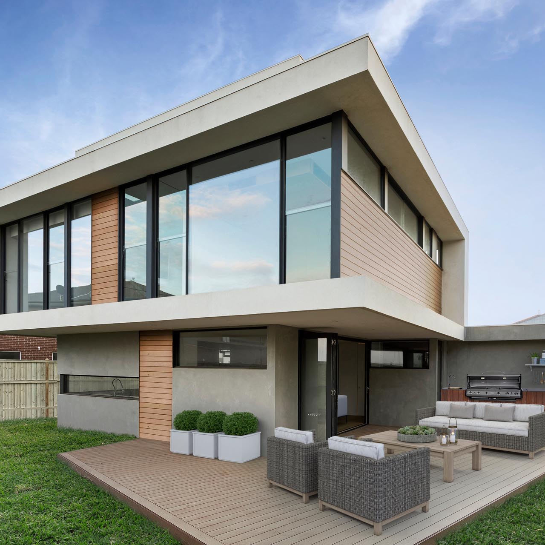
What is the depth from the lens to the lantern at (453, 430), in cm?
698.8
